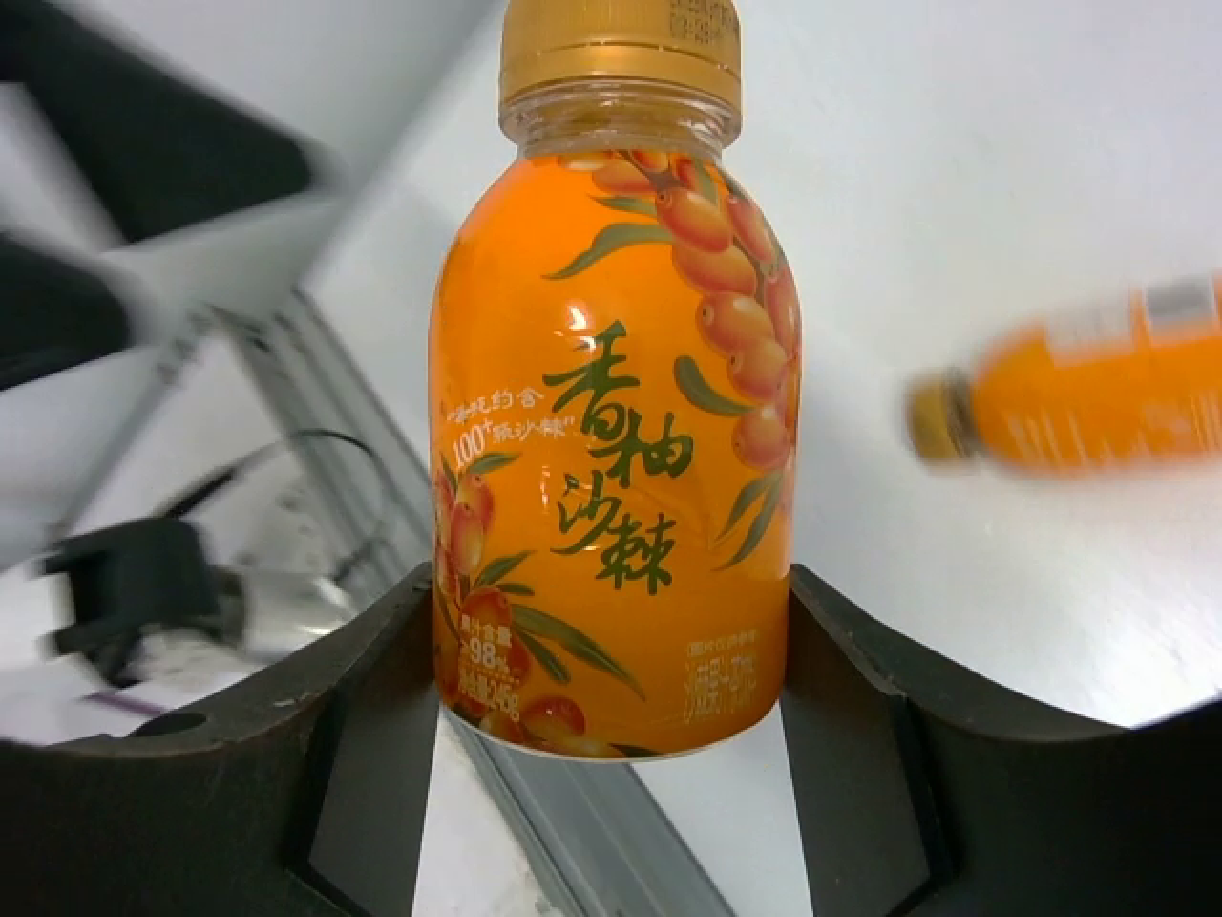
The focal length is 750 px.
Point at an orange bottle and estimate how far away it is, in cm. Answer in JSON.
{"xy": [621, 440], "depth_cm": 10.7}
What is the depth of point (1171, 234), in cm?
31.9
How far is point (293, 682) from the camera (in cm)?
8.9
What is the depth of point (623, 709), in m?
0.111
